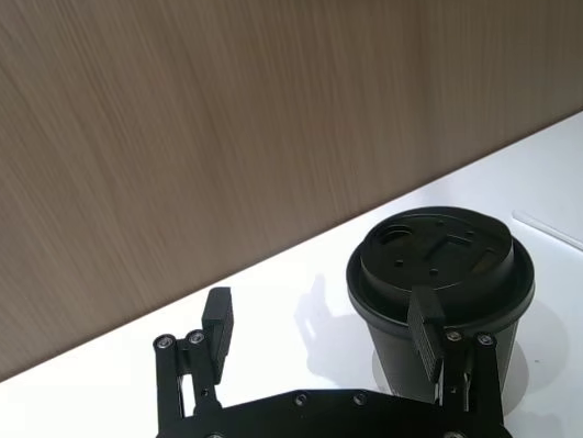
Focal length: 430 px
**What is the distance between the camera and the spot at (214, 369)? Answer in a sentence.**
In this image, the depth of the spot at (214, 369) is roughly 14.7 cm.

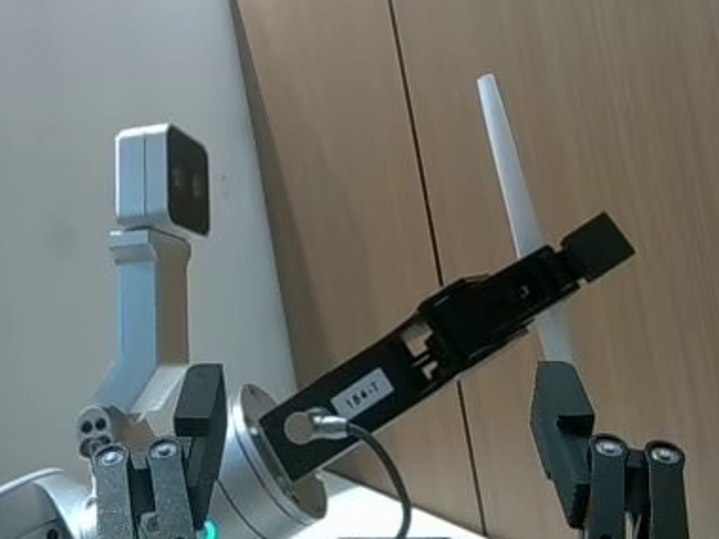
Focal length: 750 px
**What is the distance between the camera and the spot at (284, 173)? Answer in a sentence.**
In this image, the depth of the spot at (284, 173) is roughly 90.7 cm.

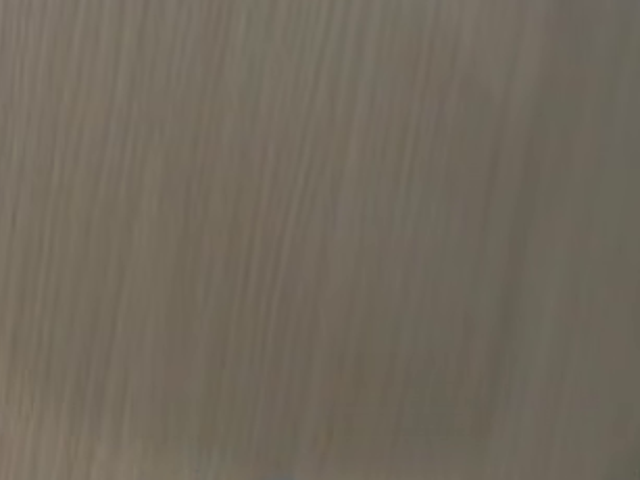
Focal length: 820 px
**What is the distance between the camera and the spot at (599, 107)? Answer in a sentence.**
In this image, the depth of the spot at (599, 107) is roughly 53.9 cm.

